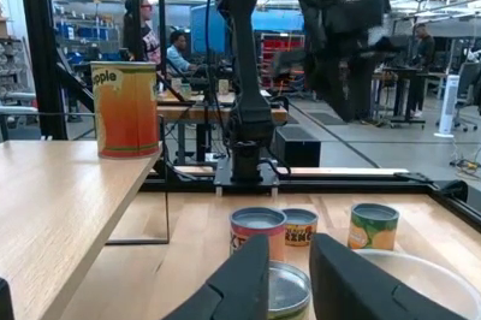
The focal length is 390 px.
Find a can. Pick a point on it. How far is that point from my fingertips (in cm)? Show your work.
Where the fingertips would meet: pixel (293, 259), depth ≈ 10.9 cm
Can: pixel (124, 78), depth ≈ 42.0 cm
Forward = object depth - fingertip depth = 42.0 - 10.9 = 31.1 cm
Right of the fingertips ≈ -15.1 cm
Down from the fingertips ≈ -14.0 cm
Total distance = √(forward² + right² + down²) = √(31.1² + (-15.1)² + (-14.0)²) = 37.3 cm
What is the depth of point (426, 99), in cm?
519.6
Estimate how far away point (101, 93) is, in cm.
42.4
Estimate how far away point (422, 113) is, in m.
5.114
